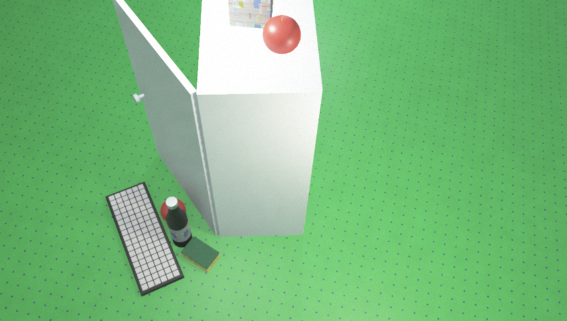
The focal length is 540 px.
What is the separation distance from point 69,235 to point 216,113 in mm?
781

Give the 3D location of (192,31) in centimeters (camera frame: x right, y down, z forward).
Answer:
(-36.0, -51.1, 213.7)

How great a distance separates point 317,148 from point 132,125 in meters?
0.649

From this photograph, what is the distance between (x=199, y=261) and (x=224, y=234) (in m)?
0.115

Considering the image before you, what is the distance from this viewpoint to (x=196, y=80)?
1996 millimetres

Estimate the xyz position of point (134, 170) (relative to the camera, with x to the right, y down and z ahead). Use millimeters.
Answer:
(-490, 32, 1774)

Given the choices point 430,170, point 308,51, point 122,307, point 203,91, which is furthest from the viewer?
point 430,170

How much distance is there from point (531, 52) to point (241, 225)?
137.5 centimetres

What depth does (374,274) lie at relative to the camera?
159.6 cm

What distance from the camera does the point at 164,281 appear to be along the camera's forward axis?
61.08 inches

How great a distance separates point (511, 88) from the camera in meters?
2.017

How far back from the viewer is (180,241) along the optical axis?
5.221 feet

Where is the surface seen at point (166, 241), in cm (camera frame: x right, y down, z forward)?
(-35.2, 24.4, 161.7)

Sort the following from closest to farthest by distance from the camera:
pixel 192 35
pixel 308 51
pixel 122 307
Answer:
1. pixel 308 51
2. pixel 122 307
3. pixel 192 35

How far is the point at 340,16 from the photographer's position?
221.0 cm

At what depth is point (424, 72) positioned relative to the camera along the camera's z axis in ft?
6.725

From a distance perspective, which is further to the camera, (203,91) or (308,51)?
(308,51)

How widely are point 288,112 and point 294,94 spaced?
2.27 inches

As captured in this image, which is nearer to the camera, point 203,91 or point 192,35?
point 203,91

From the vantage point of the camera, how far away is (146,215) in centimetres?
166.4

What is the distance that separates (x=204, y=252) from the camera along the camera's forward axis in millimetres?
1588

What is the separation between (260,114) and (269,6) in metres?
0.229
